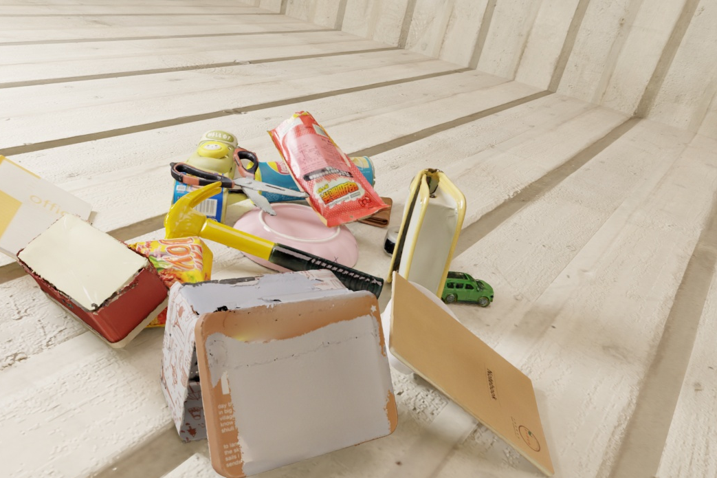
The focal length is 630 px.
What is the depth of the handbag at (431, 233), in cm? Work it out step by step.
Opposite edges: (444, 173), (415, 283)
Real size across the line of sight ≈ 15.6 cm
Apparent size = √((444 - 415)² + (283 - 173)²) = 114 px
Depth = focal length · real size / apparent size = 630 · 15.6 / 114 = 86.2 cm
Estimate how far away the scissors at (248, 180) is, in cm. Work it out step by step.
Opposite edges: (171, 163), (307, 196)
Real size across the line of sight ≈ 20.9 cm
Apparent size = √((307 - 171)² + (196 - 163)²) = 140 px
Depth = focal length · real size / apparent size = 630 · 20.9 / 140 = 94.0 cm
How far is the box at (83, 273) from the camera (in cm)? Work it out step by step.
Opposite edges: (41, 232), (150, 321)
Real size across the line of sight ≈ 14.9 cm
Apparent size = √((150 - 41)² + (321 - 232)²) = 141 px
Depth = focal length · real size / apparent size = 630 · 14.9 / 141 = 66.6 cm
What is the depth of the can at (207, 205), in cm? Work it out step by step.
Opposite edges: (172, 197), (226, 205)
Real size across the line of sight ≈ 8.4 cm
Apparent size = √((226 - 172)² + (205 - 197)²) = 55 px
Depth = focal length · real size / apparent size = 630 · 8.4 / 55 = 96.2 cm
